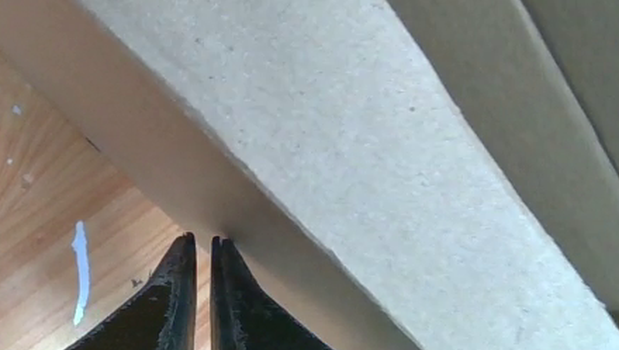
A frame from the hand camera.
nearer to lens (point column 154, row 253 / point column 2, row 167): Point column 2, row 167.
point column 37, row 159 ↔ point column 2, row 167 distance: 0.011 m.
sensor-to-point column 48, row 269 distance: 0.184 m.
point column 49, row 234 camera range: 0.184 m.
